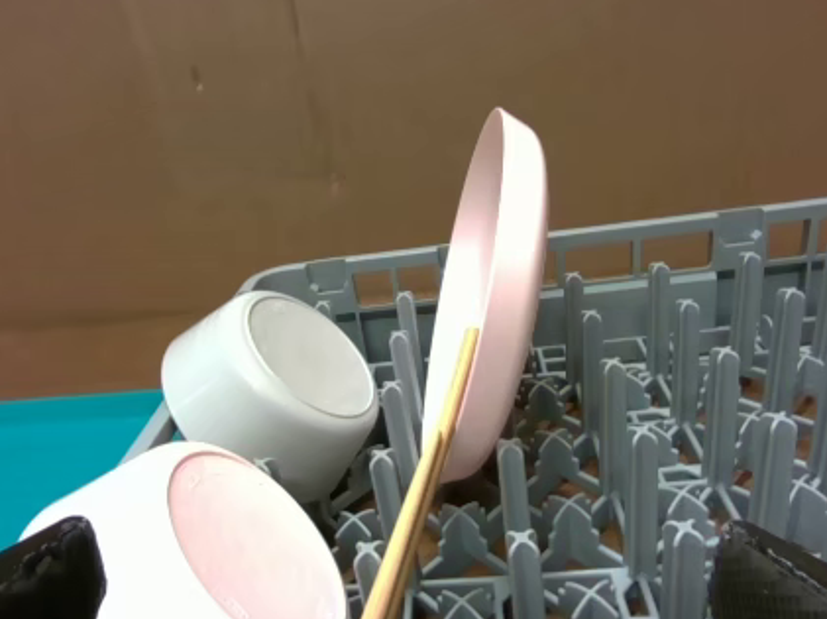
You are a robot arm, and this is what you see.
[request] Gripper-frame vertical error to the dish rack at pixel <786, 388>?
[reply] You'd move 10.6cm down.
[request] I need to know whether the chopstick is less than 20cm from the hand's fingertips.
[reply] yes
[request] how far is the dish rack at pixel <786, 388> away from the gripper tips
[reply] roughly 32.7cm
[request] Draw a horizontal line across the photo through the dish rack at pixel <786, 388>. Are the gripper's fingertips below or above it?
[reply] The gripper's fingertips appear below the dish rack at pixel <786, 388> in the photo.
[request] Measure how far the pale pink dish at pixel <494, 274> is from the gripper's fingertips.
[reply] Something like 14.7cm.
